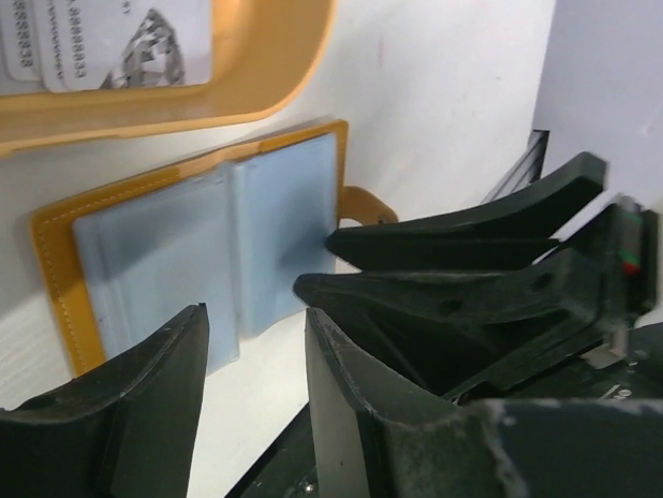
Would shoving the card holder @ 204,231 rightward bring it closer to the middle of the picture?
A) yes
B) no
A
Cutting the print down the middle and keeping only the right piece, would you still have most of the card holder @ 204,231?
A) yes
B) no
B
